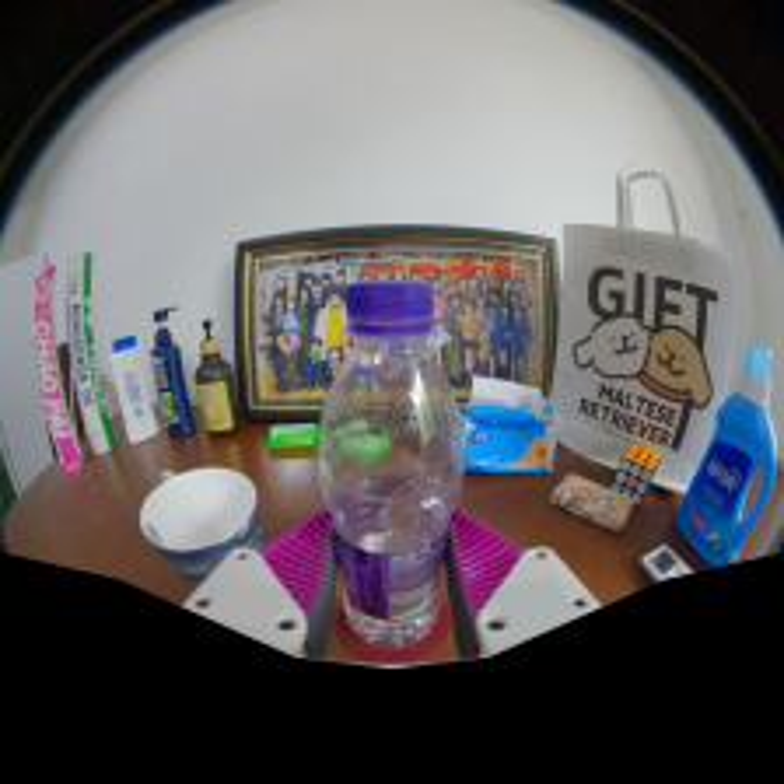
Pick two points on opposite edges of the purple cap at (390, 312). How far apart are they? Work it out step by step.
Real size ≈ 1.7 cm
Opposite edges: (390, 281), (390, 337)
Apparent size = 337 - 281 = 56 px
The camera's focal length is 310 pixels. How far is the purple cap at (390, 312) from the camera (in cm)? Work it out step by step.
Depth = focal length · real size / apparent size = 310 · 1.7 / 56 = 9.4 cm
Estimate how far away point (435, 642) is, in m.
0.166
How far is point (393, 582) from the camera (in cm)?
11.1
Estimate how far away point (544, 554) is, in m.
0.088
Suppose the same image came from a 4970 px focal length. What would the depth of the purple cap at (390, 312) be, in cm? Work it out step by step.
Depth = focal length · real size / apparent size = 4970 · 1.7 / 56 = 150.9 cm
